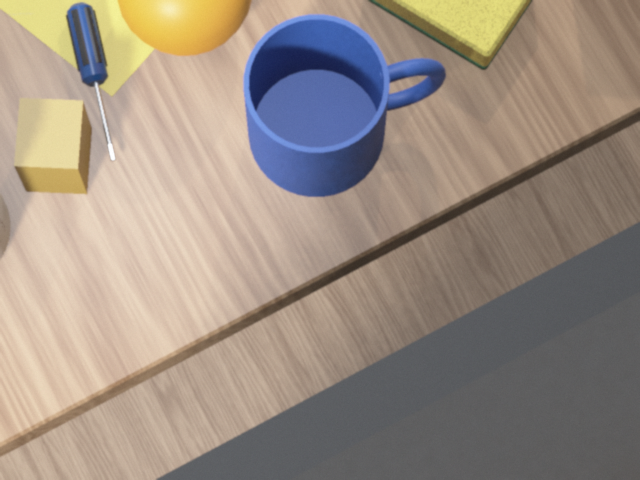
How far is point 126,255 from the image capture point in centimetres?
126.7

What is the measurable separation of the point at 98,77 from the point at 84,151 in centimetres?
5.2

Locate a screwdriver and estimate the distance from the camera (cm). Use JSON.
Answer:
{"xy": [89, 56], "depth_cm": 128.1}

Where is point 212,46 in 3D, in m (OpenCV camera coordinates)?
(-0.063, -0.114, 1.262)

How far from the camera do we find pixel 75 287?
126.2cm

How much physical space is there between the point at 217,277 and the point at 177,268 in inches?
0.96

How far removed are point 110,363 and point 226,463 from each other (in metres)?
0.590

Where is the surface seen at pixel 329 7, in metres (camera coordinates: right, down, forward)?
(0.006, -0.142, 1.308)

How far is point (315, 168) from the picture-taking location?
4.002 ft

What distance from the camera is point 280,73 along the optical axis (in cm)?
128.0

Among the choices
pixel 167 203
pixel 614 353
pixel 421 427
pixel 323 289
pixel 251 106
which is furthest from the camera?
pixel 323 289

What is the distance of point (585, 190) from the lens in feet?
6.269

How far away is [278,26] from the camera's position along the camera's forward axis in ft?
3.969

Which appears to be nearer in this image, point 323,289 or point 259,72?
point 259,72

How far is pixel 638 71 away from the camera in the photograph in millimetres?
1298

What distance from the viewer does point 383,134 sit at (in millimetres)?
1254

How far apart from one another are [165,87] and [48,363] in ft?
0.598

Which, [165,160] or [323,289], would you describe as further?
[323,289]

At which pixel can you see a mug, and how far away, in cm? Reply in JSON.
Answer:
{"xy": [324, 102], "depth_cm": 128.8}
